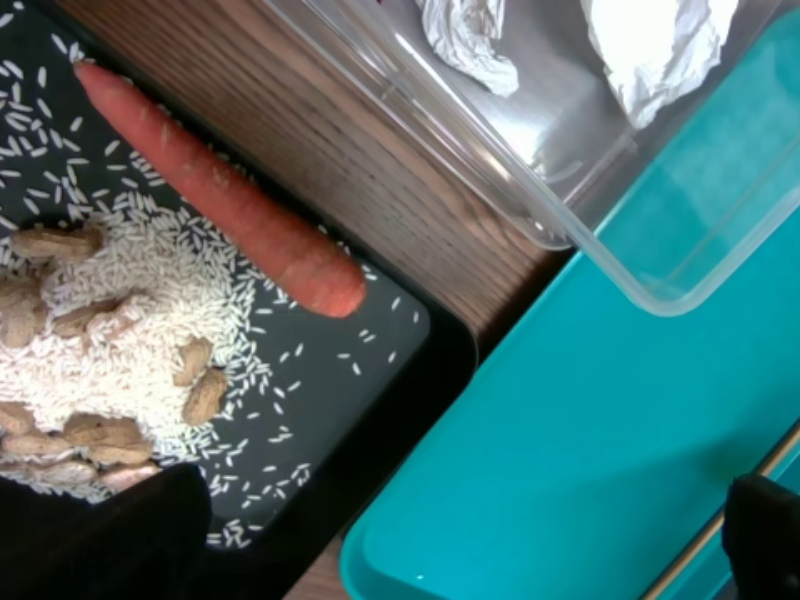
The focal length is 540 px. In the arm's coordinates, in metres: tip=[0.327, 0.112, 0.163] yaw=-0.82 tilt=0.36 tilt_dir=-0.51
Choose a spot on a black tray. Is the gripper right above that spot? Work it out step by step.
Black tray: pixel (2, 514)
Going straight down, the gripper lands at: (348, 270)
Offset right in the image ≈ -0.149 m
Offset up in the image ≈ -0.101 m
Image right, in the arm's axes = (cos(yaw), sin(yaw)) = (cos(-0.82), sin(-0.82)) = (0.682, -0.731)
Image up, in the arm's axes = (-sin(yaw), cos(yaw)) = (0.731, 0.682)
Move = offset right × image right + offset up × image up = -0.149 × (0.682, -0.731) + (-0.101) × (0.731, 0.682) = (-0.175, 0.040) m
Target = tip + move = (0.327, 0.112) + (-0.175, 0.040) = (0.152, 0.152) m
Distance to move = √((-0.175)² + 0.040²) = 0.180 m
Lined up (within 0.02 m)? 0.180 ≥ 0.02, so no
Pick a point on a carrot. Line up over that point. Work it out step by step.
Carrot: pixel (279, 240)
Going straight down, the gripper lands at: (348, 270)
Offset right in the image ≈ -0.025 m
Offset up in the image ≈ 0.014 m
Image right, in the arm's axes = (cos(yaw), sin(yaw)) = (cos(-0.82), sin(-0.82)) = (0.682, -0.731)
Image up, in the arm's axes = (-sin(yaw), cos(yaw)) = (0.731, 0.682)
Move = offset right × image right + offset up × image up = -0.025 × (0.682, -0.731) + 0.014 × (0.731, 0.682) = (-0.007, 0.028) m
Target = tip + move = (0.327, 0.112) + (-0.007, 0.028) = (0.320, 0.140) m
Distance to move = √((-0.007)² + 0.028²) = 0.029 m
Lined up before moving (within 0.02 m)? 0.029 ≥ 0.02, so no
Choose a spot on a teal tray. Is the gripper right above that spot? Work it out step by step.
Teal tray: pixel (550, 497)
Going straight down, the gripper lands at: (348, 270)
Offset right in the image ≈ 0.119 m
Offset up in the image ≈ -0.167 m
Image right, in the arm's axes = (cos(yaw), sin(yaw)) = (cos(-0.82), sin(-0.82)) = (0.682, -0.731)
Image up, in the arm's axes = (-sin(yaw), cos(yaw)) = (0.731, 0.682)
Move = offset right × image right + offset up × image up = 0.119 × (0.682, -0.731) + (-0.167) × (0.731, 0.682) = (-0.041, -0.201) m
Target = tip + move = (0.327, 0.112) + (-0.041, -0.201) = (0.286, -0.089) m
Distance to move = √((-0.041)² + (-0.201)²) = 0.205 m
Lined up (within 0.02 m)? 0.205 ≥ 0.02, so no
